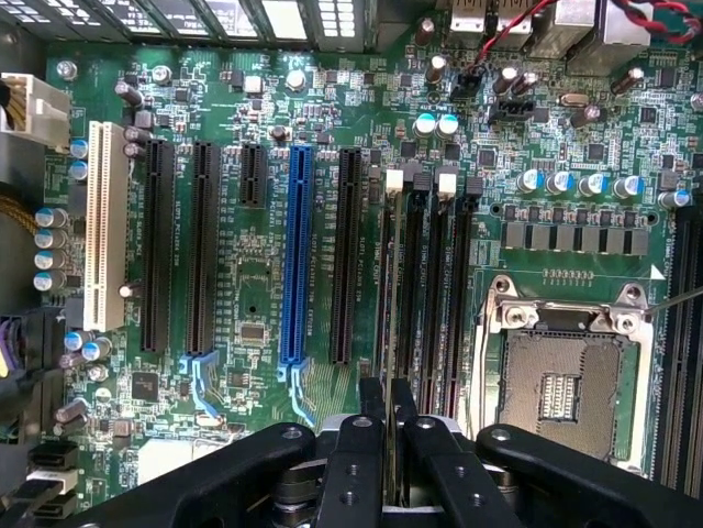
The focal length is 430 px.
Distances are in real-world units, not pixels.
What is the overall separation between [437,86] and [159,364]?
17.2 centimetres

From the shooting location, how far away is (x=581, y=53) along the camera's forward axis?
16.8 centimetres

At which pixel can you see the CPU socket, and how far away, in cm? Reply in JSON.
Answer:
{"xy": [560, 385], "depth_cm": 18.6}

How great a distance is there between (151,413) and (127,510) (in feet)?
0.437

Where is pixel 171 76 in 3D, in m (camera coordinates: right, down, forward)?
(-0.078, -0.084, 0.186)

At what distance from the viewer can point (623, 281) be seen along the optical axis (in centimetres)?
18.4

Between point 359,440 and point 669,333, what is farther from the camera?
point 669,333

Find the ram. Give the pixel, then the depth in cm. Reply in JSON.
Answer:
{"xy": [387, 330], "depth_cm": 18.6}

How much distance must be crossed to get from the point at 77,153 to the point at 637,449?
0.893ft

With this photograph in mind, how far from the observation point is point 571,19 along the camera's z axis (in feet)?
0.504

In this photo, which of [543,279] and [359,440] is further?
[543,279]

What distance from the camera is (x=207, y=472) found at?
0.282 feet

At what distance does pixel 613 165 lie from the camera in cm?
18.2

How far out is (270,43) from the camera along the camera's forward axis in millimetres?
182

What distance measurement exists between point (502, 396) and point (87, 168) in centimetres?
20.2

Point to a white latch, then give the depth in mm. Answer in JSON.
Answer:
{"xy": [393, 182], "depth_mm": 168}

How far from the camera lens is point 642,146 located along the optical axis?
0.596ft

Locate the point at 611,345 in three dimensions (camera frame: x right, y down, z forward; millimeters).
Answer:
(112, 33, 184)

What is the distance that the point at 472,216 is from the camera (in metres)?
0.185
